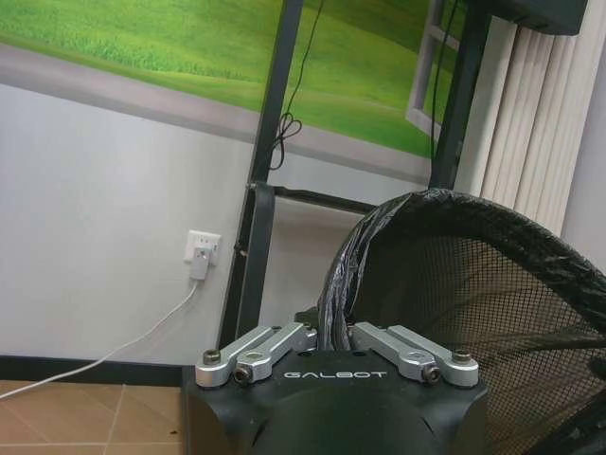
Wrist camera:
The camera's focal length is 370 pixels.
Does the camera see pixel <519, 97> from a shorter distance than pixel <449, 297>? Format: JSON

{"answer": false}

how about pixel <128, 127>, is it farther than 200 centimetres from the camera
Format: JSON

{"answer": false}

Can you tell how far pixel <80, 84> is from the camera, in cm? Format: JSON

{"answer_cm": 86.8}

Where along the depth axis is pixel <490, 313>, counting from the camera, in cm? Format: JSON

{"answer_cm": 28.1}

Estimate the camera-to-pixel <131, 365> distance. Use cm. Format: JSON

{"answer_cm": 98.1}

